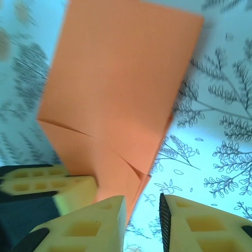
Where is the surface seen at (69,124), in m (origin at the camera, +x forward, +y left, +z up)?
(0.158, 0.042, 0.001)

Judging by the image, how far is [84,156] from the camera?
0.163 m

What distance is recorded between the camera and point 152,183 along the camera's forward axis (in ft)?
0.486

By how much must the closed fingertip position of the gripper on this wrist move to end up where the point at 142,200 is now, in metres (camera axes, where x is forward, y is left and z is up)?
(0.063, -0.004, -0.021)

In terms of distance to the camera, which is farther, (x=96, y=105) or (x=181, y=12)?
(x=96, y=105)

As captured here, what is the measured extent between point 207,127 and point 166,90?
3.4 centimetres

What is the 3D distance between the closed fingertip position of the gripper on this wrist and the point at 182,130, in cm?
5.6

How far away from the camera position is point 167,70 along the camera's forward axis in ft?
0.401

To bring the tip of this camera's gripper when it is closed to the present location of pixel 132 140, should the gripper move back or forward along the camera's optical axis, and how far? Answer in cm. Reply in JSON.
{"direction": "forward", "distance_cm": 5.2}

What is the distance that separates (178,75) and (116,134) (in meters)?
0.059

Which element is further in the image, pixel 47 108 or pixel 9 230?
pixel 47 108

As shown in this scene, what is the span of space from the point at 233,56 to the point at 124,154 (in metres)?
0.094

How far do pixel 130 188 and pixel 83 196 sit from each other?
35 millimetres

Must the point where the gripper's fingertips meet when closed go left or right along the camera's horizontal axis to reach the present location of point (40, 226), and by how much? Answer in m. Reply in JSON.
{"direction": "left", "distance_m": 0.035}

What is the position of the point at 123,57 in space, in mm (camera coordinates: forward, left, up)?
(132, 2, 44)

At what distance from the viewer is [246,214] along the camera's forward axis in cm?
12.0

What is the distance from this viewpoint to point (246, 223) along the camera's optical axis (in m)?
0.061

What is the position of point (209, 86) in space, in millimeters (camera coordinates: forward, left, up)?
(116, -49, 23)

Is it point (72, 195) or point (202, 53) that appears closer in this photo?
point (202, 53)

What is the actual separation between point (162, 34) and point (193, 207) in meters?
0.095

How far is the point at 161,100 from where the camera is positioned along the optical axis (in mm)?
129

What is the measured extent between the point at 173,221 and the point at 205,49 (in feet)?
0.307

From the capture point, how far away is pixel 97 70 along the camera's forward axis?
0.141 metres

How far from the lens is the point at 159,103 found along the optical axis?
12.9cm

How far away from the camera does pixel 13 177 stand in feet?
0.507
